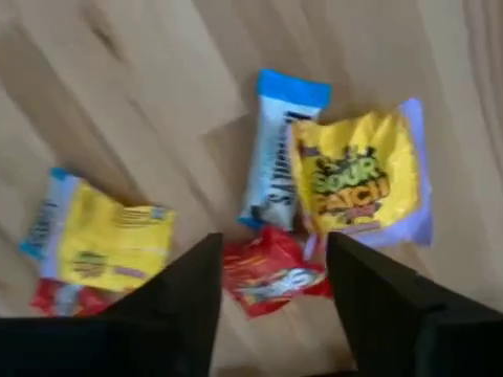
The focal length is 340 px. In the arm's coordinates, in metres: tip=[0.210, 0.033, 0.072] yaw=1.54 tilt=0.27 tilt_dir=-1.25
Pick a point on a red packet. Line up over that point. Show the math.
Red packet: at (271, 274)
Going straight down, the gripper lands at: (303, 169)
Error right in the image: about -0.013 m
Error up in the image: about -0.068 m
Image right, in the arm's axes = (cos(yaw), sin(yaw)) = (cos(1.54), sin(1.54)) = (0.031, 1.000)
Image up, in the arm's axes = (-sin(yaw), cos(yaw)) = (-1.000, 0.031)
Move = error right * image right + error up * image up = -0.013 * (0.031, 1.000) + (-0.068) * (-1.000, 0.031) = (0.068, -0.015) m
New position = tip + move = (0.210, 0.033) + (0.068, -0.015) = (0.278, 0.018) m
Length of the move = sqrt(0.068^2 + (-0.015)^2) = 0.070 m
Lined up before the move (within 0.02 m)? 0.070 >= 0.02, so no
